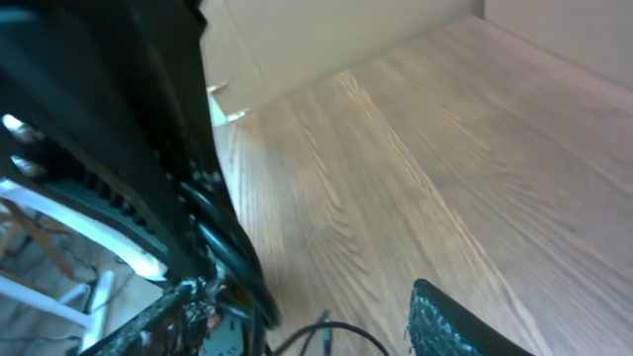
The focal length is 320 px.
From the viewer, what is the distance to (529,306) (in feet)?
1.282

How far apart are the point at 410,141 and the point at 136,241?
0.604 m

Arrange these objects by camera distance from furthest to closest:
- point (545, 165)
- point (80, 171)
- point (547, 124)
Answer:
1. point (547, 124)
2. point (545, 165)
3. point (80, 171)

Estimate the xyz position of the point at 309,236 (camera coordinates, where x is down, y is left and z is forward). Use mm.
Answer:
(107, 9, 570)

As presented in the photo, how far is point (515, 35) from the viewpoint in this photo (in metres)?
0.759

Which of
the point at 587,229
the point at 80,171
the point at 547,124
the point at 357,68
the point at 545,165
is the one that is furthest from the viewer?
the point at 357,68

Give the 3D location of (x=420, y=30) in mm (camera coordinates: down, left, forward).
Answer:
(-412, -301, 899)

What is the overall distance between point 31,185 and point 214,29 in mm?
780

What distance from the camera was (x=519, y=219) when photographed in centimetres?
46.6

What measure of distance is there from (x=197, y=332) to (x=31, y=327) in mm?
2470

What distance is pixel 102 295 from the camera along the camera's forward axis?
1.775m

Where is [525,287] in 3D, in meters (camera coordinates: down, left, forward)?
(0.141, -0.270, 0.406)

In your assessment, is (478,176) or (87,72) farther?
(478,176)

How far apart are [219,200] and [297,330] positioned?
431 mm

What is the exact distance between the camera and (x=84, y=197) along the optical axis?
0.319 ft

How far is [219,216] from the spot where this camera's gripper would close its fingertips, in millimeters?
36

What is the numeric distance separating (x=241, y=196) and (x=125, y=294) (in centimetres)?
148.3

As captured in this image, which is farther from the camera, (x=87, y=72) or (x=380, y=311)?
(x=380, y=311)

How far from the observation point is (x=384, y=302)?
45.3cm

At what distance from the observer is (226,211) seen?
0.097 meters

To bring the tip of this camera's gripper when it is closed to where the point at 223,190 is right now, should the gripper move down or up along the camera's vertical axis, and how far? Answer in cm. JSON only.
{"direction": "up", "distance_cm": 3.1}

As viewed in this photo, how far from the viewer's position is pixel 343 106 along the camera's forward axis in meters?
0.799

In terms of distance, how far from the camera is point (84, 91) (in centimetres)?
7.2

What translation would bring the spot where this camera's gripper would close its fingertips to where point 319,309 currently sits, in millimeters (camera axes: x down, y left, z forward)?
(163, -9, 382)

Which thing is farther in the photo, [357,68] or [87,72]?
[357,68]

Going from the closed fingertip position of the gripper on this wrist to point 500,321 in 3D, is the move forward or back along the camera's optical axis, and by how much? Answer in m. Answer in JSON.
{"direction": "forward", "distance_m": 0.296}

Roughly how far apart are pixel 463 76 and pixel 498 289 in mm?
493
